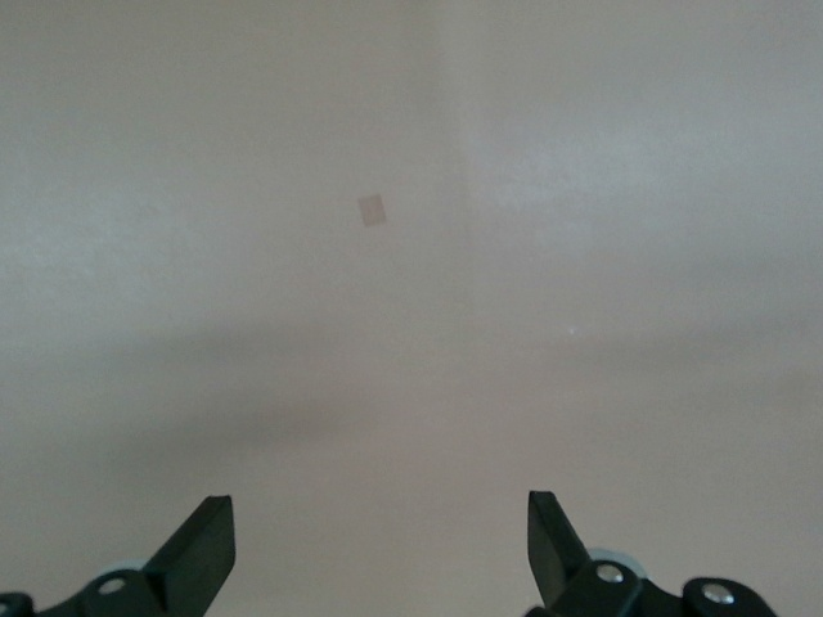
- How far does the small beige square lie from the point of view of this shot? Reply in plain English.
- It's about 50.8 centimetres away.
